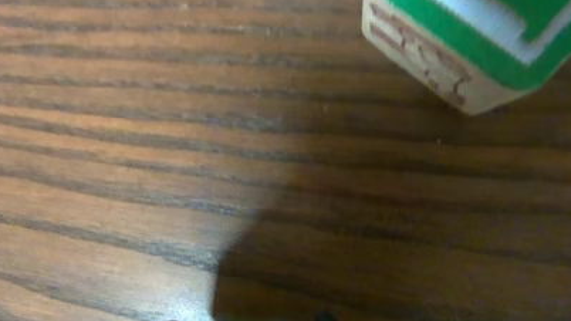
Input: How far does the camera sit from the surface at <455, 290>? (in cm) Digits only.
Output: 10.0
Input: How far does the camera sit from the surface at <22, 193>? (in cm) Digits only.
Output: 11.4
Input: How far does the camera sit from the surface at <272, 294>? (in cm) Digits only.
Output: 10.5
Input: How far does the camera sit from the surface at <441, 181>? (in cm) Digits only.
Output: 10.0
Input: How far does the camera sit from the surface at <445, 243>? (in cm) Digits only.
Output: 10.0
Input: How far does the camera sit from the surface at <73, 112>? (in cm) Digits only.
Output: 11.2
